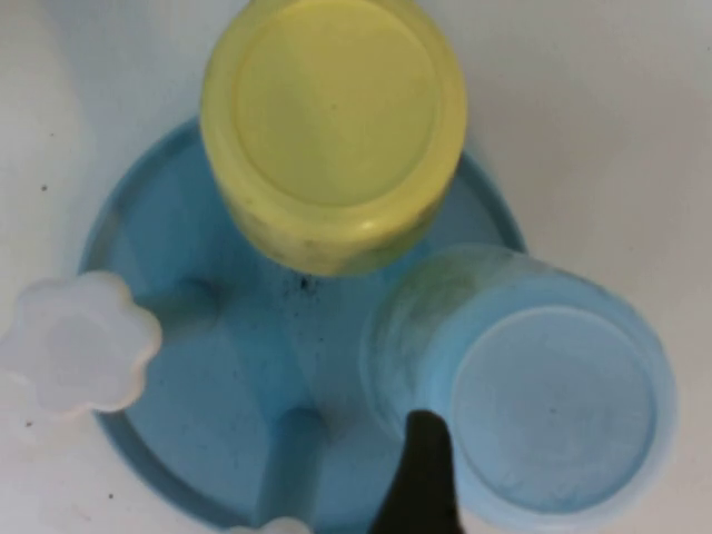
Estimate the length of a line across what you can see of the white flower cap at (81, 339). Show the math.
Actual size: about 3.1 cm
Edges: (52, 411), (108, 273)
Size in pixels = sqrt((108 - 52)^2 + (411 - 273)^2) = 149 px
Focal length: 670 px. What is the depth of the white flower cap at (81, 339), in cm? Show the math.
Distance from the camera = focal length * actual size / size in pixels = 670 * 3.1 / 149 = 13.9 cm
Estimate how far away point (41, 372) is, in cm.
14.3
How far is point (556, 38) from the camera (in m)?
0.289
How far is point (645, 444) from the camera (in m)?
0.153
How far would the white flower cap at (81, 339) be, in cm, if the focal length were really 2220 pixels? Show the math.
Distance from the camera = focal length * actual size / size in pixels = 2220 * 3.1 / 149 = 46.2 cm
